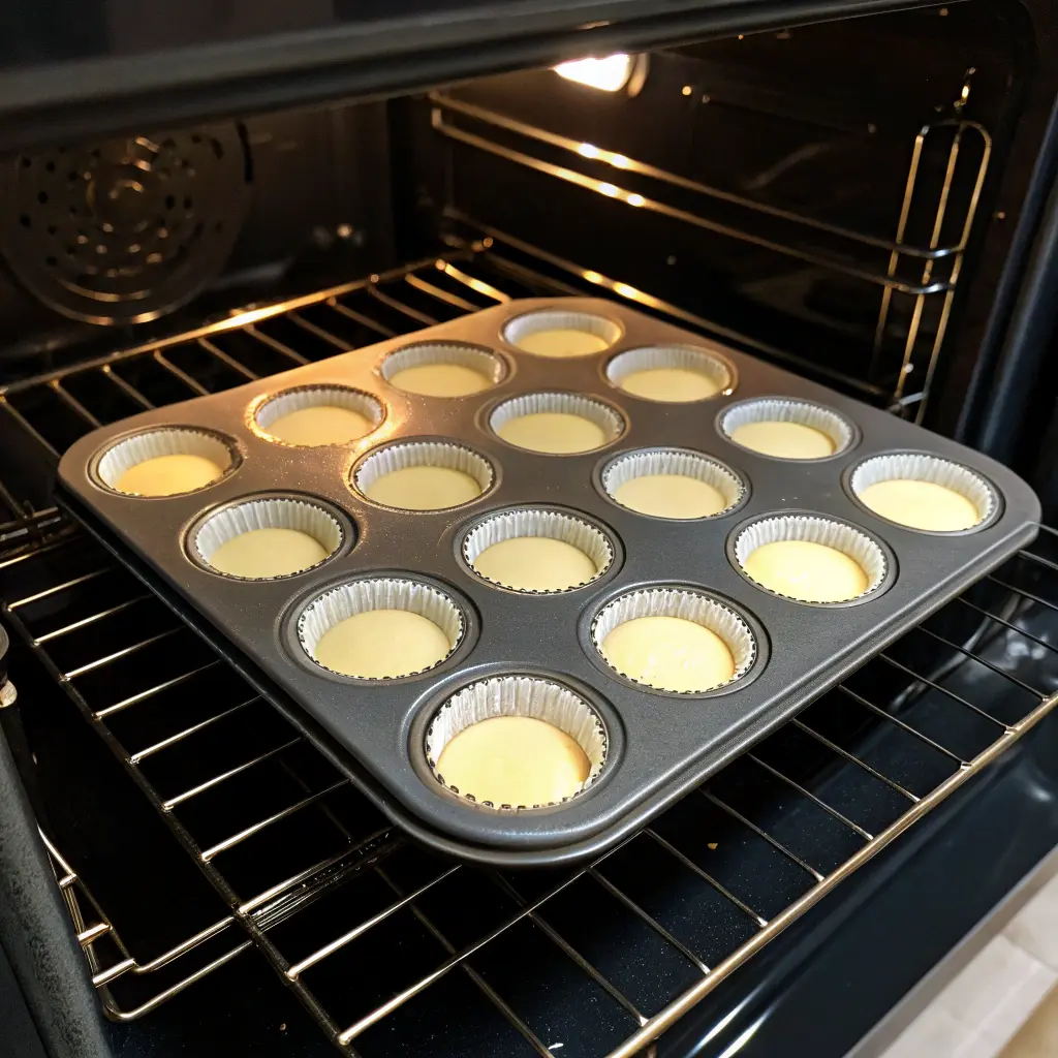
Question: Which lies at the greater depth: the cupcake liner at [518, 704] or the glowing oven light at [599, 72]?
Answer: the glowing oven light

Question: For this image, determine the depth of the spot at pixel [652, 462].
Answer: 822 mm

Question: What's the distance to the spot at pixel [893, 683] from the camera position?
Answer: 763 mm

